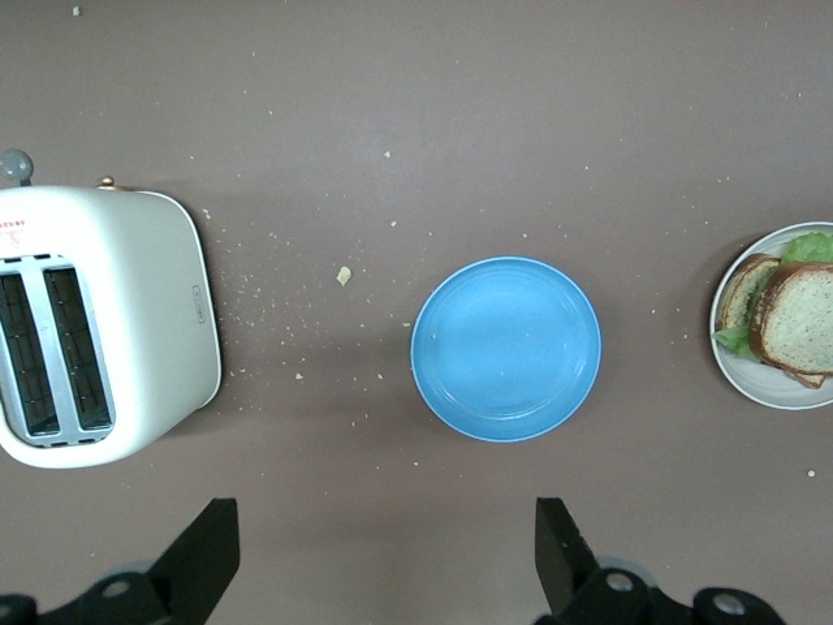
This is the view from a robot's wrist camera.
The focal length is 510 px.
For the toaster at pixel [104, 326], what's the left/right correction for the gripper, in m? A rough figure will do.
Probably 0.23m left.
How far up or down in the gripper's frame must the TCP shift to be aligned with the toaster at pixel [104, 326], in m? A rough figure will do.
It's 0.04m up.
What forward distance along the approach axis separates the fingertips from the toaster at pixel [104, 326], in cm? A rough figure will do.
The toaster at pixel [104, 326] is 22cm ahead.
